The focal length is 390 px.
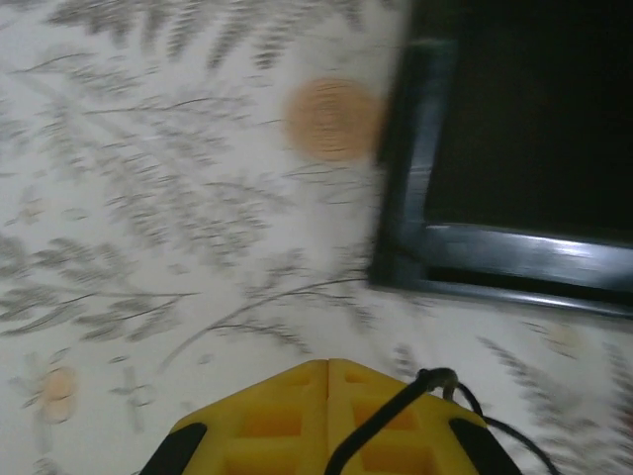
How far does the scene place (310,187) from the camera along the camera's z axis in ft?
0.489

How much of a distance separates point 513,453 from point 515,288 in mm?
59

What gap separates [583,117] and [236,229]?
144mm

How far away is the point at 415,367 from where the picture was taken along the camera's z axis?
0.131 meters

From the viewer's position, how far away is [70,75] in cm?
16.4

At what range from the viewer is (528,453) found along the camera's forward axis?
12.4 centimetres

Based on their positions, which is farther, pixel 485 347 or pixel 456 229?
pixel 485 347

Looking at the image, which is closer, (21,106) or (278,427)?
(278,427)

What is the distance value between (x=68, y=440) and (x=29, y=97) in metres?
0.137

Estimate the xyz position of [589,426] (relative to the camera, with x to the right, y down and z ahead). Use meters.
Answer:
(0.089, 0.062, 0.126)

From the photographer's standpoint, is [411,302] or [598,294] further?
[411,302]

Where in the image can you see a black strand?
(374,424)

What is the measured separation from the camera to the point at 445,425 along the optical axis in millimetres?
62

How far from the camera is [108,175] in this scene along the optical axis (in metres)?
0.151

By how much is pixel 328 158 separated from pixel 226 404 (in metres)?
0.105

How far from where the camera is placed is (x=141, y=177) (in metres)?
0.151

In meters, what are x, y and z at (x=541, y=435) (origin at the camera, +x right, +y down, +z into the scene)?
(0.073, 0.065, 0.125)

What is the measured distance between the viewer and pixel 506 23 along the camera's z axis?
165 millimetres
